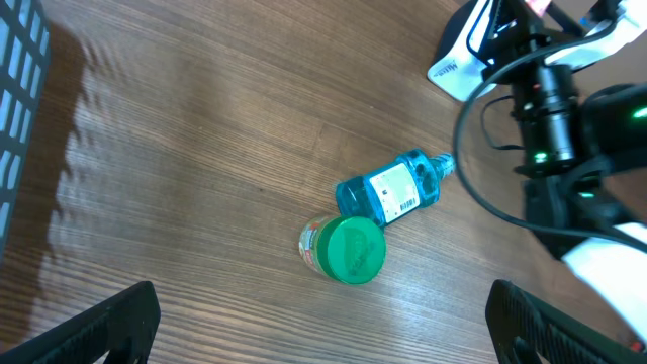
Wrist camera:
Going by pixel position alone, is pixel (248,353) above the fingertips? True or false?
false
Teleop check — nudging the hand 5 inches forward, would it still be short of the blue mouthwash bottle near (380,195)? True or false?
true
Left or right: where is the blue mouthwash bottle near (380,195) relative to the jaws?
right
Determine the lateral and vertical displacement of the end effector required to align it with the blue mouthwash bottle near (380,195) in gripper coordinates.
2.6 inches right / 4.4 inches down
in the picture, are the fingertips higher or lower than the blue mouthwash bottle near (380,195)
lower
